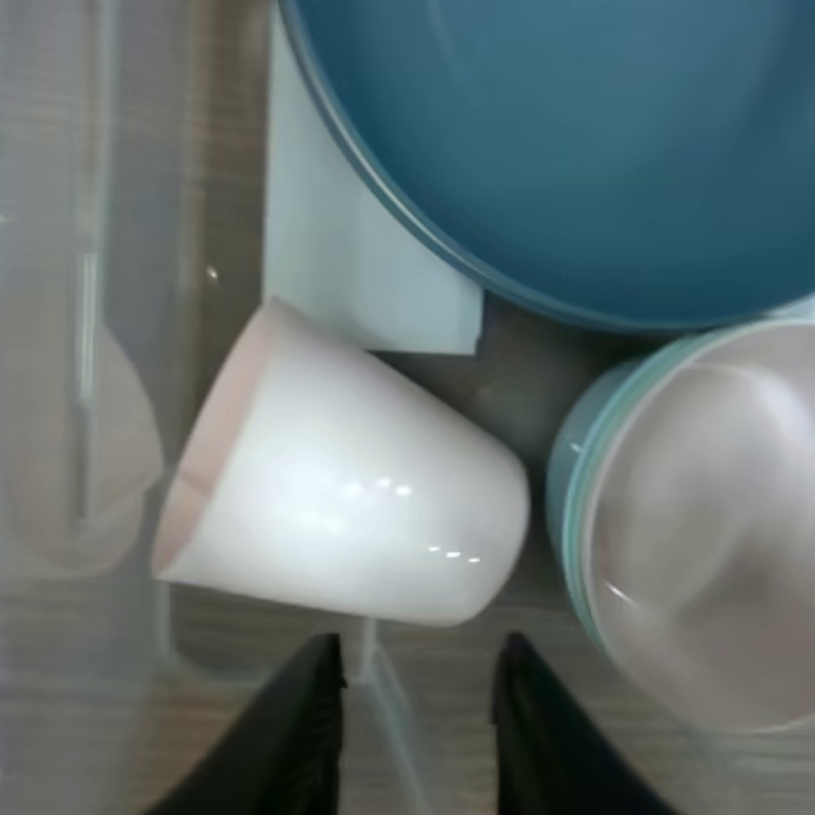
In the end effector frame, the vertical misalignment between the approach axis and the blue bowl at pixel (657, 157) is 4cm up.
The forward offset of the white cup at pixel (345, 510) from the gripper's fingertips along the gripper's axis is 8cm.
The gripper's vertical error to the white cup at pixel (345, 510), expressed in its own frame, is 3cm down.
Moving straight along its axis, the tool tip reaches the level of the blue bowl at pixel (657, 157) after 17cm.
